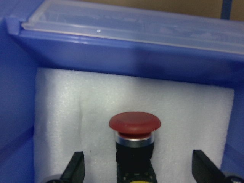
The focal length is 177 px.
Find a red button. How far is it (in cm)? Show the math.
Location: (134, 122)
Opposite edges: (109, 123), (159, 123)
Apparent span = 159 - 109 = 50 px
True span ≈ 4.0 cm
Distance from the camera = focal length · true span / apparent span = 177 · 4.0 / 50 = 14.2 cm
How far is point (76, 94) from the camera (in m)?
0.151
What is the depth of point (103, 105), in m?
0.153
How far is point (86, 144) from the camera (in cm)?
15.5
